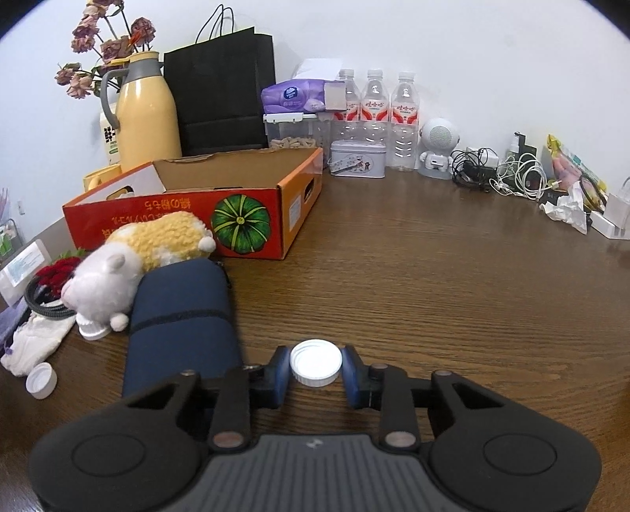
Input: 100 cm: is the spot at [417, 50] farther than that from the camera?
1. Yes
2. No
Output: 2
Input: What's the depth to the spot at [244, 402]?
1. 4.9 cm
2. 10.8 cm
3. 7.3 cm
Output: 3
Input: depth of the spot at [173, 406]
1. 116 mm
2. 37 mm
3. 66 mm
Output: 3
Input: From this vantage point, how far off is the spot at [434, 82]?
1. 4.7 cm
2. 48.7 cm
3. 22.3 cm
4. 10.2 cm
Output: 2
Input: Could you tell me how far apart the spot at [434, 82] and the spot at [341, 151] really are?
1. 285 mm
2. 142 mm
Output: 1
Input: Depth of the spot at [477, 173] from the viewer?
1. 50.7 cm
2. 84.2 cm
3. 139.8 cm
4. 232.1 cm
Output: 1
